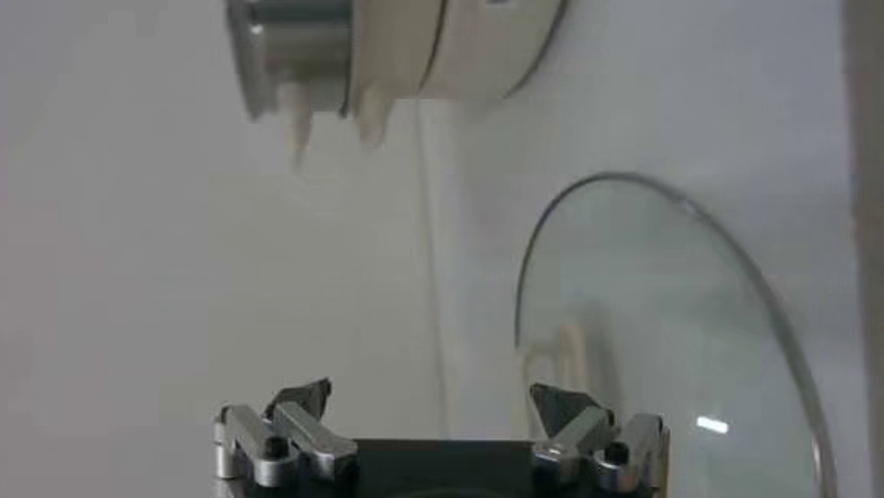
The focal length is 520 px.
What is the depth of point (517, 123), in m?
0.443
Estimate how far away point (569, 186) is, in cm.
37.6
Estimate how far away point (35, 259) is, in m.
0.663
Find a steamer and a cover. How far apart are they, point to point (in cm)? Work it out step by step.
Steamer: pixel (300, 36), depth ≈ 31.2 cm
Cover: pixel (661, 382), depth ≈ 30.4 cm
Offset in the image plane ≈ 29.9 cm
Depth offset = 31.2 - 30.4 = 0.8 cm
Straight-line distance = √(offset in the image plane² + depth offset²) = √(29.9² + 0.8²) = 29.9 cm
